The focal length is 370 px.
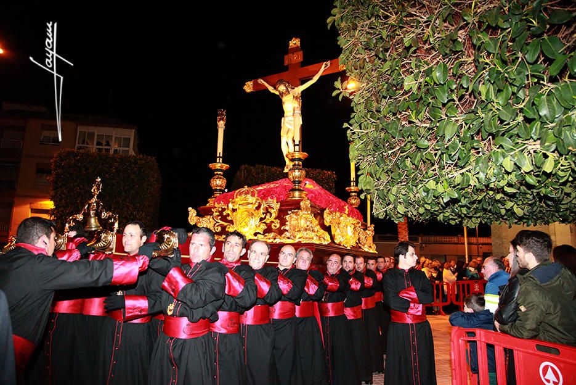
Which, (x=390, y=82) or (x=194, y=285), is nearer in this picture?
(x=390, y=82)

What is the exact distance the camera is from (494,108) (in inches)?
64.1

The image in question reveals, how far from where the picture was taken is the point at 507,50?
1638mm

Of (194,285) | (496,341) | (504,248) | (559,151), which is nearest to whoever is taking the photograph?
(559,151)

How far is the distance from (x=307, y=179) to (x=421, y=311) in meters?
4.06

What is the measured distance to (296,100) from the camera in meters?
7.62

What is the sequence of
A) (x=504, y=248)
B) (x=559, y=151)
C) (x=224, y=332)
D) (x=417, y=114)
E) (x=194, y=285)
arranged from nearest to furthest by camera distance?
1. (x=559, y=151)
2. (x=417, y=114)
3. (x=194, y=285)
4. (x=224, y=332)
5. (x=504, y=248)

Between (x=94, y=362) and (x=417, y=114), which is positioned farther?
(x=94, y=362)

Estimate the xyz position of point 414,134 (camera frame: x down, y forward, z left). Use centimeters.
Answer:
(-31, 202, -69)

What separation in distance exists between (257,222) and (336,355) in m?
2.39

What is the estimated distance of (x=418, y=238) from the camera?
40.4m

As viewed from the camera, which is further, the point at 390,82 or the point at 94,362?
the point at 94,362

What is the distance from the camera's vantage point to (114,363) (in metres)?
3.85

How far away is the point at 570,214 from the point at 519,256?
21.0 inches

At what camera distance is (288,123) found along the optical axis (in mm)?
7598

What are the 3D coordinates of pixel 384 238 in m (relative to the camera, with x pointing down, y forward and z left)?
(5.01, 40.41, -10.49)

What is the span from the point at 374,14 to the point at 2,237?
32.5 meters

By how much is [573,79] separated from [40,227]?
356cm

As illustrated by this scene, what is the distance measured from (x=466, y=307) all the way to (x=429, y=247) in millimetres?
39478

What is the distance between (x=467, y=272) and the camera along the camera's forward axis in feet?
45.8

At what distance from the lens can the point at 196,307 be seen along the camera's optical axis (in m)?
3.11

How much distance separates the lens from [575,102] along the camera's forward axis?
1.36 m

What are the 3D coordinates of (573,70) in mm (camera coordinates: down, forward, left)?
(-430, 1301, -1003)
